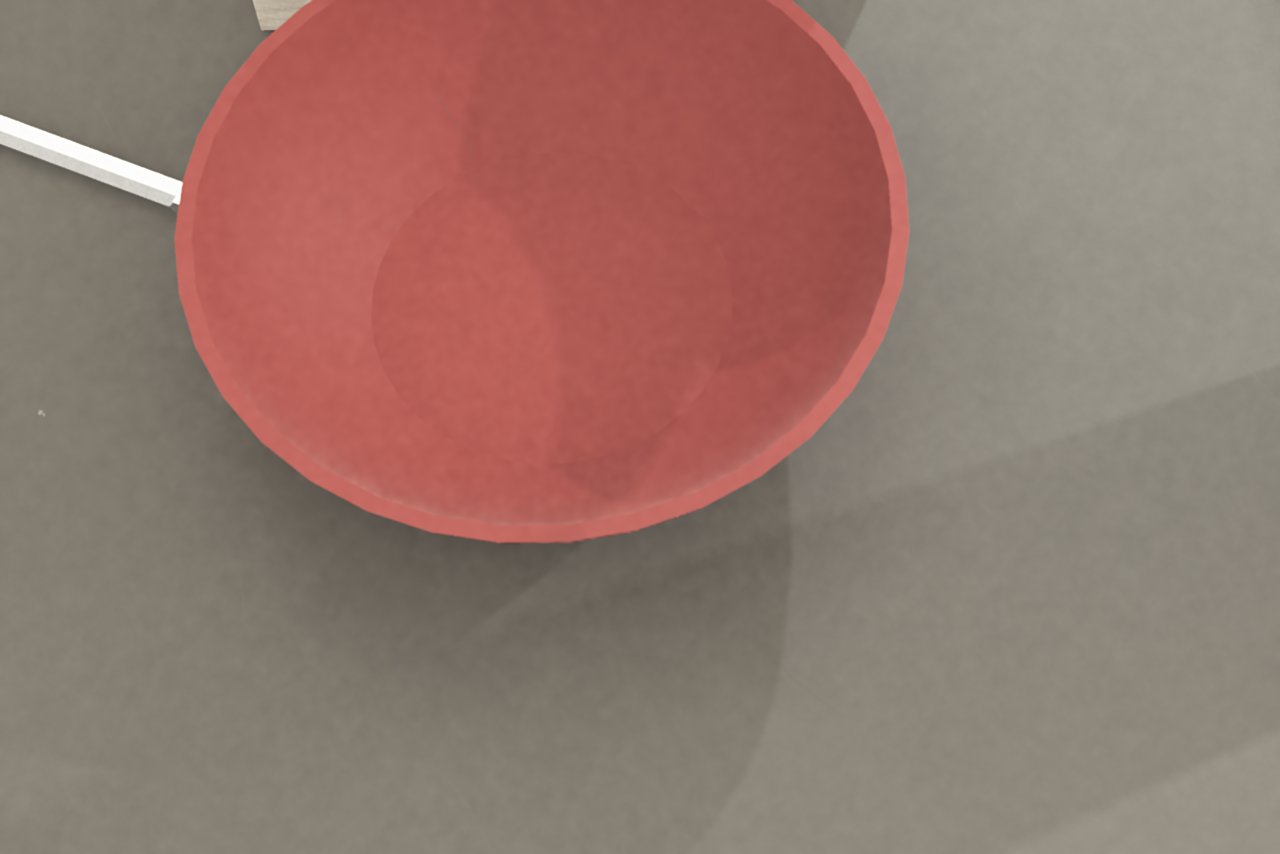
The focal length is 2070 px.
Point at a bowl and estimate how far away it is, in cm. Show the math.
Pixel: (541, 253)
Edges: (177, 271), (903, 271)
Size in pixels = 903 − 177 = 726 px
True size ≈ 12.6 cm
Distance = focal length × true size ÷ size in pixels = 2070 × 12.6 ÷ 726 = 35.9 cm
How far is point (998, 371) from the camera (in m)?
0.39
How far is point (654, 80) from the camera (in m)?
0.40
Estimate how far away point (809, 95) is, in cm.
38.5
